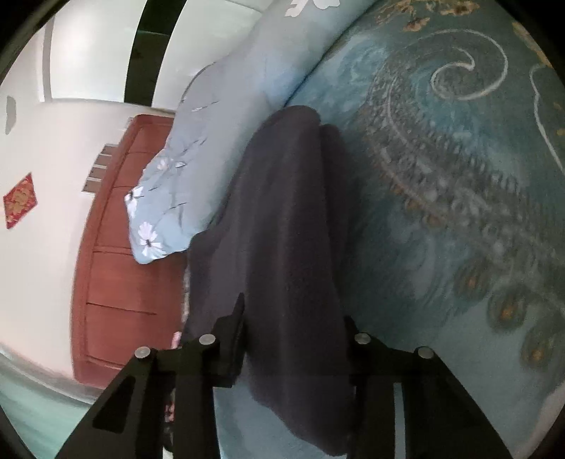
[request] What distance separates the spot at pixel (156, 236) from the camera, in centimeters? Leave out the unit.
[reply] 69.5
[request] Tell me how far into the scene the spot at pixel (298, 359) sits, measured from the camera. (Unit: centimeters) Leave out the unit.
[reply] 7.8
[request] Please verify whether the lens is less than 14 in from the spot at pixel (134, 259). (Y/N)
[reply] N
